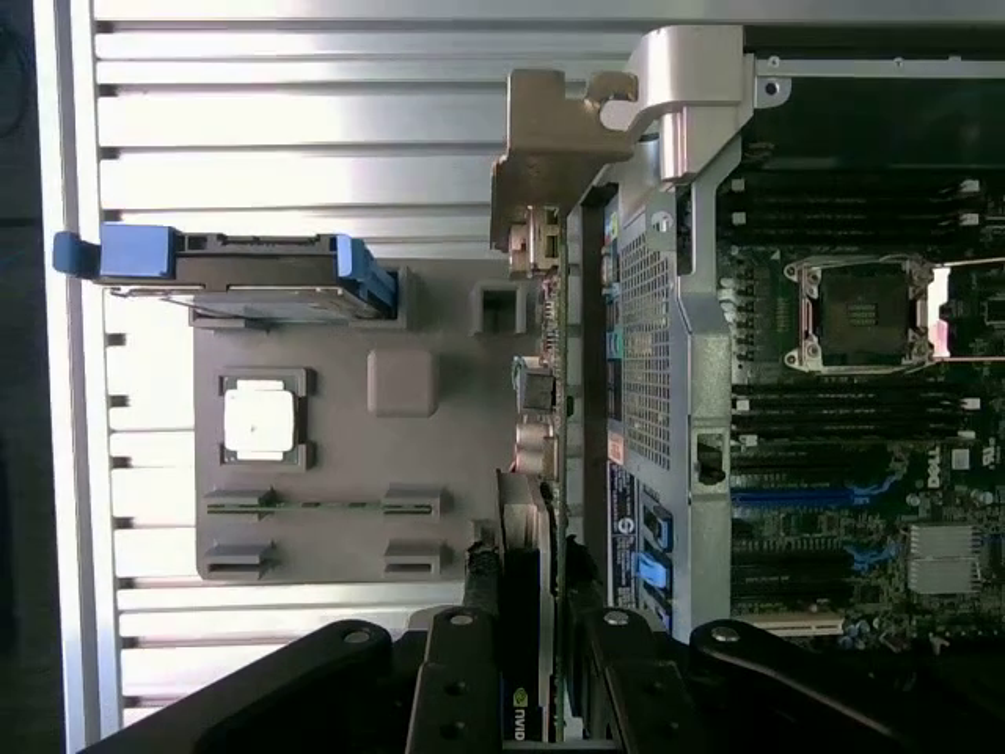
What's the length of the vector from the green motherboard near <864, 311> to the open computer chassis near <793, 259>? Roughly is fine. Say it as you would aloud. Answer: Six centimetres
